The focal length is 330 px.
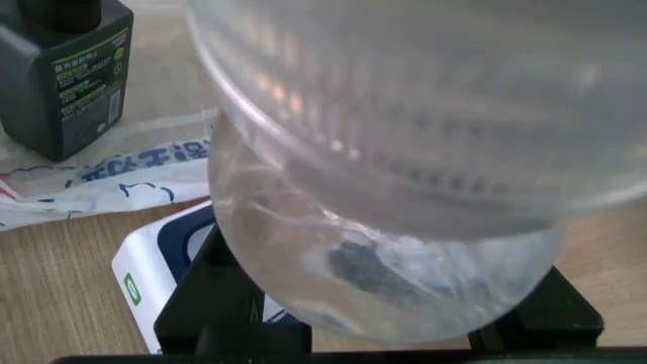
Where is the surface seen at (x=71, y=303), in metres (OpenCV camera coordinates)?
(-0.145, 0.071, 0.189)

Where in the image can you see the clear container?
[405,152]

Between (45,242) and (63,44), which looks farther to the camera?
(45,242)

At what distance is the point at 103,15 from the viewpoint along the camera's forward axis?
0.18m

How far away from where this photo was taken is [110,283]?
20.3 cm

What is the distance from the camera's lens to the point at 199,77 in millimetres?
317

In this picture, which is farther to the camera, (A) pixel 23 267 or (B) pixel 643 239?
(B) pixel 643 239

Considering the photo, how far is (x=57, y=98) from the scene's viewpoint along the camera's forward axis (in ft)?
0.58

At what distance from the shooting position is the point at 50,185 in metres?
0.21

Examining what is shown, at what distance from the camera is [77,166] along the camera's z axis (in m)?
0.23

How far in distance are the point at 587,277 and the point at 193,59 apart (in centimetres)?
48.9

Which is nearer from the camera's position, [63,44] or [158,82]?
[63,44]

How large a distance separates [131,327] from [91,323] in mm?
21

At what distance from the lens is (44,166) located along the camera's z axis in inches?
8.52

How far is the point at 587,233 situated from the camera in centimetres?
40.1

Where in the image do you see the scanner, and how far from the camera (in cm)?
(152, 293), 17.0 cm

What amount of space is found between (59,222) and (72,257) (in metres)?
0.02

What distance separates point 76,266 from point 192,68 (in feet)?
0.66

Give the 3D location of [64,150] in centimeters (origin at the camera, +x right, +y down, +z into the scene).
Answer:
(-16.9, -2.0, 21.4)
